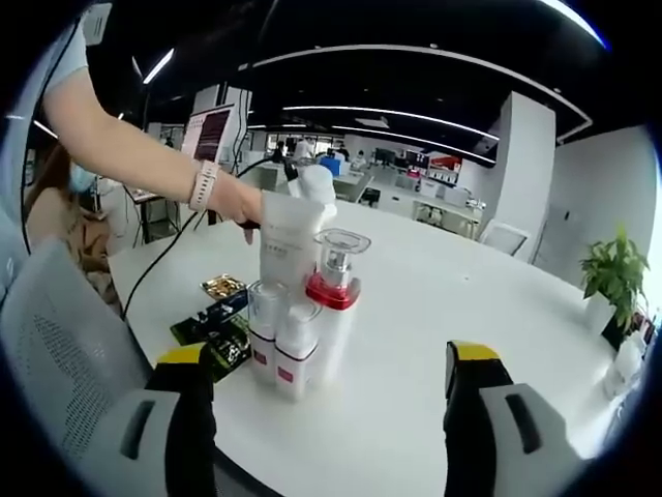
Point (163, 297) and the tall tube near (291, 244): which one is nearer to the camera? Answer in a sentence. Of point (163, 297) and the tall tube near (291, 244), the one in front from the camera's view is the tall tube near (291, 244).
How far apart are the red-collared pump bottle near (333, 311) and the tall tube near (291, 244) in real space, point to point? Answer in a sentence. From the red-collared pump bottle near (333, 311) to the tall tube near (291, 244) it is 6.0cm.
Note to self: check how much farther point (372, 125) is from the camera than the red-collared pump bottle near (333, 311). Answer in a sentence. Relative to the camera, point (372, 125) is deeper than the red-collared pump bottle near (333, 311) by 444.0cm.
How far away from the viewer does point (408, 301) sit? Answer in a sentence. As far as I can tell, point (408, 301) is 38.0cm from the camera.
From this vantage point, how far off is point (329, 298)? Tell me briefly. In this image, the depth of point (329, 298) is roughly 15.4cm.
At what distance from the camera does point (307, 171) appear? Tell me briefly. The camera sees point (307, 171) at a depth of 24.6cm.
